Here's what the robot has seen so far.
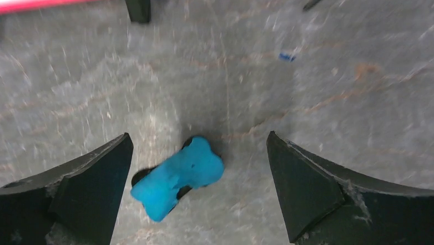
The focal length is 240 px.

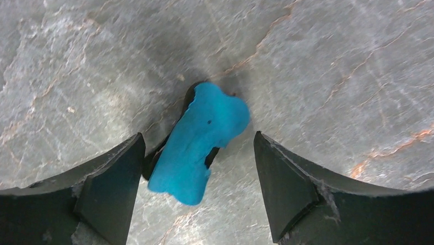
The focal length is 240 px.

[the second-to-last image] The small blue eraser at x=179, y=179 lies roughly 4.4 cm from the fingertips.
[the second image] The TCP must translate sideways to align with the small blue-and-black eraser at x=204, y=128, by 0.3 cm right.
